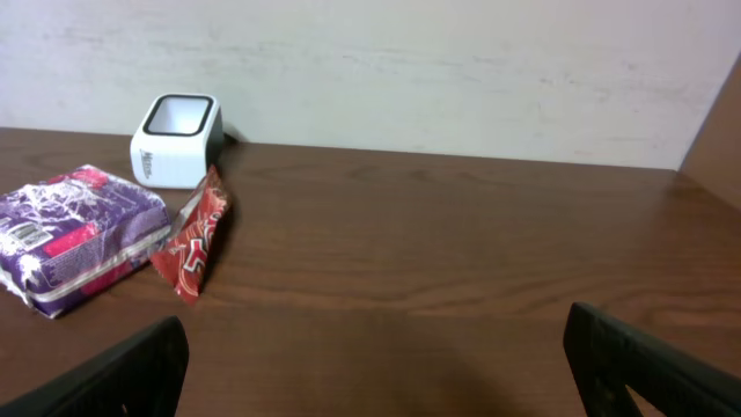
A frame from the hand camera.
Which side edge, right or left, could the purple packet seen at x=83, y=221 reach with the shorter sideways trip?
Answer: left
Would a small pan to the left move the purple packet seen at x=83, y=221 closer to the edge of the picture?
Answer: no
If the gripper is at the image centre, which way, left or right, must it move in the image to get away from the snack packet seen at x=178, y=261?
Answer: right
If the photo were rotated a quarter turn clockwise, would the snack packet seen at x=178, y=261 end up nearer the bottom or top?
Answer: top
